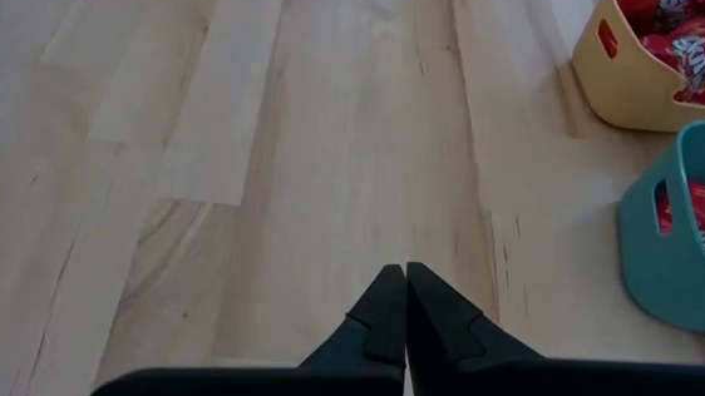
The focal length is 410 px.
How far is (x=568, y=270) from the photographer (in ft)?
0.746

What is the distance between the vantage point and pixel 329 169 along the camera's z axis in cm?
24.2

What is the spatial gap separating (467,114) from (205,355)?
0.710 ft

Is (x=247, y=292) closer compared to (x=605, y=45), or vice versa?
(x=247, y=292)

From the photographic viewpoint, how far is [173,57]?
0.893 ft

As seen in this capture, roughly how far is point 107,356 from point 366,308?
0.508ft

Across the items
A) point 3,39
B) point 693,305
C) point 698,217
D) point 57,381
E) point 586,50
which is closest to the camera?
point 57,381

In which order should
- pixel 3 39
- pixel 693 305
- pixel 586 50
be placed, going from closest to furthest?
1. pixel 693 305
2. pixel 3 39
3. pixel 586 50

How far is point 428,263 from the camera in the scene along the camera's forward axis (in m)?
0.219

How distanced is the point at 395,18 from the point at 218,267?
236 mm

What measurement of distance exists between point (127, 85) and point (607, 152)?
0.318 m

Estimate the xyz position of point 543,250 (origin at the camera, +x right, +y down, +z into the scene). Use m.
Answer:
(0.110, 0.030, 0.232)

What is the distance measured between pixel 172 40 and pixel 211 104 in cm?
6.5

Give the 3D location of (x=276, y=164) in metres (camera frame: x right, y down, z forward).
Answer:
(-0.044, -0.019, 0.239)

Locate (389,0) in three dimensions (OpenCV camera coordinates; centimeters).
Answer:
(3.0, -16.0, 33.5)

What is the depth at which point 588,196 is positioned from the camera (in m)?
0.257

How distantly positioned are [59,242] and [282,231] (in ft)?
0.355

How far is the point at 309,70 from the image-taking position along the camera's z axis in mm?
282

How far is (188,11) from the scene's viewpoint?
0.297m

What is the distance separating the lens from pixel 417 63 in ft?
0.986

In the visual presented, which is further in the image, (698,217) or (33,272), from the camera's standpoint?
(698,217)

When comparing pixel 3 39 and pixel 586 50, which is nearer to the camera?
pixel 3 39

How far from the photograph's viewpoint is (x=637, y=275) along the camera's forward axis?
8.45 inches
